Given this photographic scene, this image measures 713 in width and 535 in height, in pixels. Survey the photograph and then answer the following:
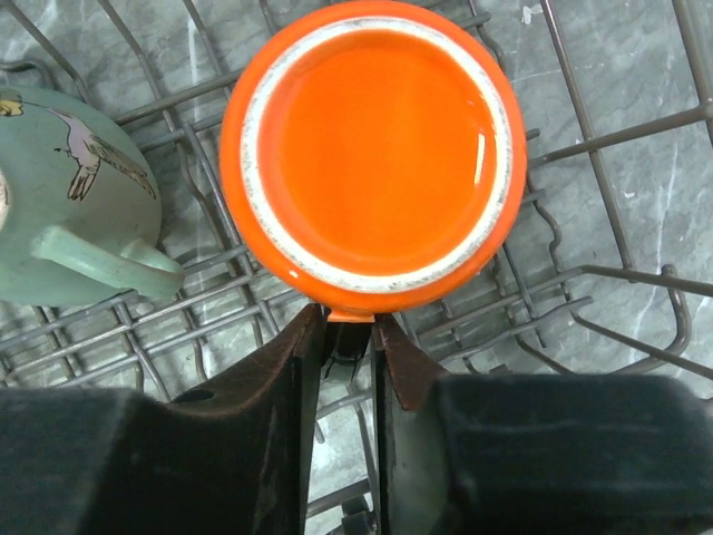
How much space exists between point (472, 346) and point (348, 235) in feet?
0.412

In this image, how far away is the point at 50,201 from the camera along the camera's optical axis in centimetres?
13.8

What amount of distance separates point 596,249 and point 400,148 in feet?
0.508

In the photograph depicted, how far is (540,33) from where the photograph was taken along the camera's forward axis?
0.208 metres

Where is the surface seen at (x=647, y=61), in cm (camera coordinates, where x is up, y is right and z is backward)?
(10.0, 14.0, -21.4)

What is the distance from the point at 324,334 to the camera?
0.469 ft

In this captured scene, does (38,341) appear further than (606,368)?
No

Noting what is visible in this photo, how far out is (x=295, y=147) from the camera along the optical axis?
0.366 ft

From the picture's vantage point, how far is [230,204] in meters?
0.110

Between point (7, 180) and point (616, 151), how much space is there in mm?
251

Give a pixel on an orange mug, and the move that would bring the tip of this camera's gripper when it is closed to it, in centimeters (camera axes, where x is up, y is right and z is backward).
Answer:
(373, 156), offset (4.5, 0.5, 3.5)

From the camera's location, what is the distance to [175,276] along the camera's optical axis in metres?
0.167

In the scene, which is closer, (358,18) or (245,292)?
(358,18)

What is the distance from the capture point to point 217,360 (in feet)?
0.689

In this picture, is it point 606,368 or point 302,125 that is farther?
point 606,368

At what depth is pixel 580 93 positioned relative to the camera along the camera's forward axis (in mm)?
213

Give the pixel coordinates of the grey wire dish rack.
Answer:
[624,279]

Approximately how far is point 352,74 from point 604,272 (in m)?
0.154

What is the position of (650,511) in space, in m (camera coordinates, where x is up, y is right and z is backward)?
(-0.017, 0.020, -0.030)

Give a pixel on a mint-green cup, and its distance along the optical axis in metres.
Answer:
(67,201), 0.143 metres
